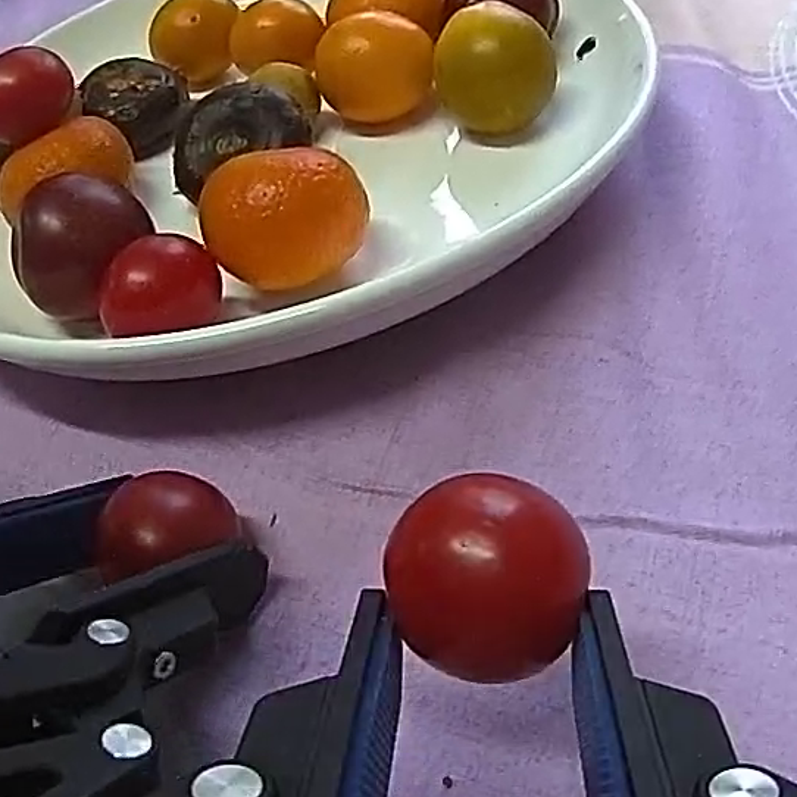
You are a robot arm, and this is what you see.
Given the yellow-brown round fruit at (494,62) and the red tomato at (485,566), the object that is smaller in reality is the red tomato.
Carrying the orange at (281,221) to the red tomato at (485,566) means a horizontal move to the right in the frame.
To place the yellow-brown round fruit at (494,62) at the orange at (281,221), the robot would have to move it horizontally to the left in the image.
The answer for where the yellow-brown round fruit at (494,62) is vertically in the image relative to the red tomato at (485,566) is up.
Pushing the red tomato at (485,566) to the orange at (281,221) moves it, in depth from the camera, farther
